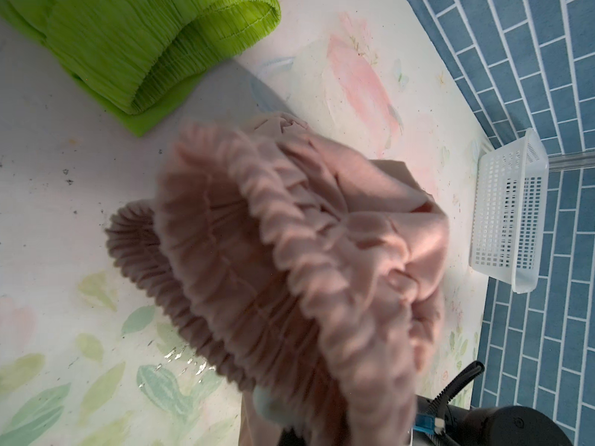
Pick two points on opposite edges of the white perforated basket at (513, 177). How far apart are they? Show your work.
Real size ≈ 30.7 cm
Edges: (503, 281), (516, 140)
Size in pixels = √((516 - 503)² + (281 - 140)²) = 142 px
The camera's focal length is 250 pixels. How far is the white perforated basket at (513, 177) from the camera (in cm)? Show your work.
Depth = focal length · real size / size in pixels = 250 · 30.7 / 142 = 54.0 cm
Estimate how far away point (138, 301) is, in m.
0.20
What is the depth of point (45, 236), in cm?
16.9
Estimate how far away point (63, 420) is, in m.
0.18
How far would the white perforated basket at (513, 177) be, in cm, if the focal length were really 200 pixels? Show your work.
Depth = focal length · real size / size in pixels = 200 · 30.7 / 142 = 43.2 cm
